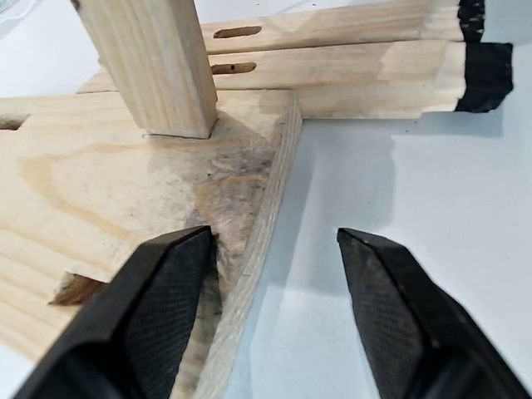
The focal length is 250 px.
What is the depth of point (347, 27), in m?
0.15
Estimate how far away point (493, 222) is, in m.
0.10
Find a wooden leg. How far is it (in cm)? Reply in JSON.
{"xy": [148, 41], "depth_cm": 9.6}
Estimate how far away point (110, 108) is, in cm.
14.7
